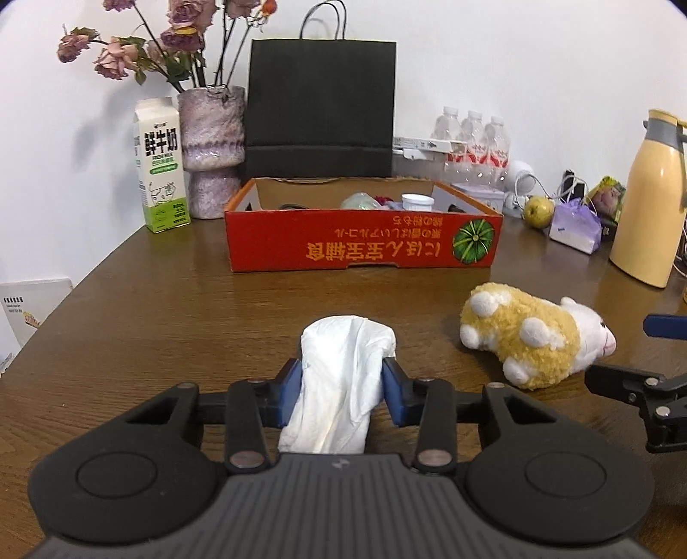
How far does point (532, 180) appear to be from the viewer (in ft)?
2.053

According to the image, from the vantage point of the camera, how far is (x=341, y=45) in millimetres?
430

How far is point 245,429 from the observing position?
0.071 m

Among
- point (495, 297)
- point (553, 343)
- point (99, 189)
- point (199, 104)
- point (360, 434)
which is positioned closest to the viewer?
point (360, 434)

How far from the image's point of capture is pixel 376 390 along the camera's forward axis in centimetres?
13.2

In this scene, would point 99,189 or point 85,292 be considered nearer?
point 85,292

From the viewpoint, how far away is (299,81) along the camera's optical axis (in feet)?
1.495

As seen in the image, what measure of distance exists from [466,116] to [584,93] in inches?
17.31

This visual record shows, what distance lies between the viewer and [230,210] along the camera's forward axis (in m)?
0.325

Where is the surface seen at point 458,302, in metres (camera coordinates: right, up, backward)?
(0.117, -0.016, -0.308)

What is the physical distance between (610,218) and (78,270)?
4.952ft

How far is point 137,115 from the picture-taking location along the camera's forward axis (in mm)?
387

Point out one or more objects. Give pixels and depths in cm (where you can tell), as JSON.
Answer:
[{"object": "milk carton", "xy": [160, 168], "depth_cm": 44.2}, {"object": "purple pouch", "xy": [576, 226], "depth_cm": 47.8}, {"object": "red cardboard tray", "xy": [365, 245], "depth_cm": 35.0}, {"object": "black paper bag", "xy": [322, 107], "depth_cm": 48.0}, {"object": "table", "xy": [150, 310], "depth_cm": 27.7}, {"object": "yellow thermos", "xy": [648, 201]}]

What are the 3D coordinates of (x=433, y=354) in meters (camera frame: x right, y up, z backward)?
(0.071, -0.053, -0.237)

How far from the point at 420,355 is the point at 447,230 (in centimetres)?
17.7

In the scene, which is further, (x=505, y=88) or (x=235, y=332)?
(x=505, y=88)

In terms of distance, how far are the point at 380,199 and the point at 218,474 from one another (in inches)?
20.87

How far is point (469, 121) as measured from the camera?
0.603 metres
